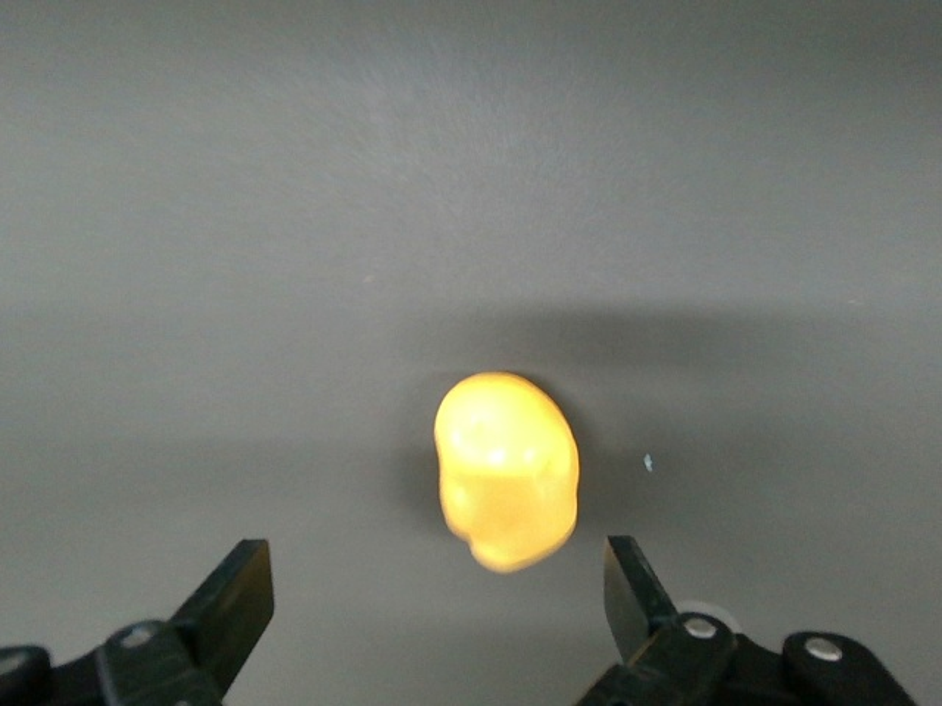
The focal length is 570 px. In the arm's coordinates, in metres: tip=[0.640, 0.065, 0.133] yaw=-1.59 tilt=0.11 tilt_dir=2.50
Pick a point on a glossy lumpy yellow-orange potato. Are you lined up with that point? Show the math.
Glossy lumpy yellow-orange potato: at (505, 444)
Going straight down, the gripper lands at: (465, 465)
Offset right in the image ≈ 0.018 m
Offset up in the image ≈ 0.009 m
Image right, in the arm's axes = (cos(yaw), sin(yaw)) = (cos(-1.59), sin(-1.59)) = (-0.019, -1.000)
Image up, in the arm's axes = (-sin(yaw), cos(yaw)) = (1.000, -0.019)
Move = offset right × image right + offset up × image up = 0.018 × (-0.019, -1.000) + 0.009 × (1.000, -0.019) = (0.009, -0.018) m
Goal = tip + move = (0.640, 0.065) + (0.009, -0.018) = (0.649, 0.047) m
Length of the move = √(0.009² + (-0.018)²) = 0.02012 m
Lined up (within 0.02 m)? 0.02012 ≥ 0.02, so no
